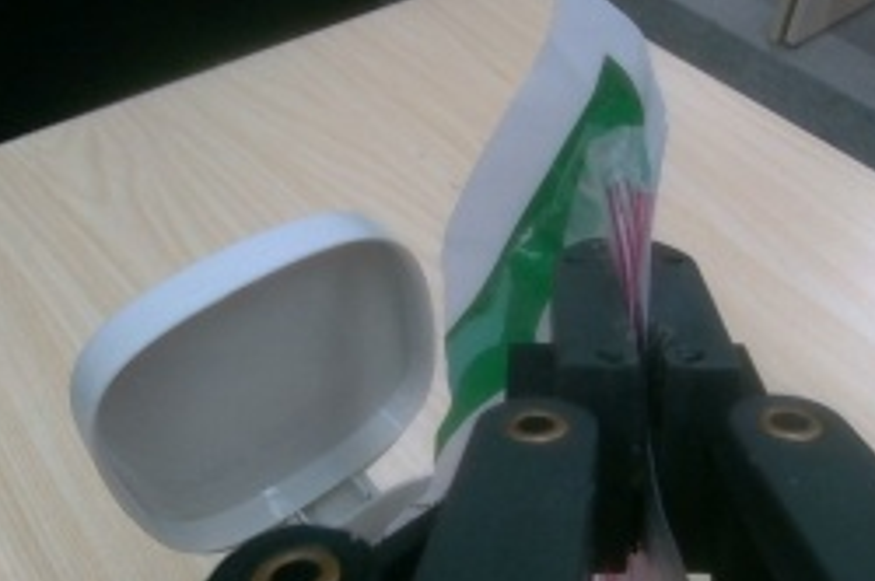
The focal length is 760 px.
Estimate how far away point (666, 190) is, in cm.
44.1
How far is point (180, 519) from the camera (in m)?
0.164
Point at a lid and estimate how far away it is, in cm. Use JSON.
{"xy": [260, 376], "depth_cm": 16.1}
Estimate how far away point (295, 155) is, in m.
0.441
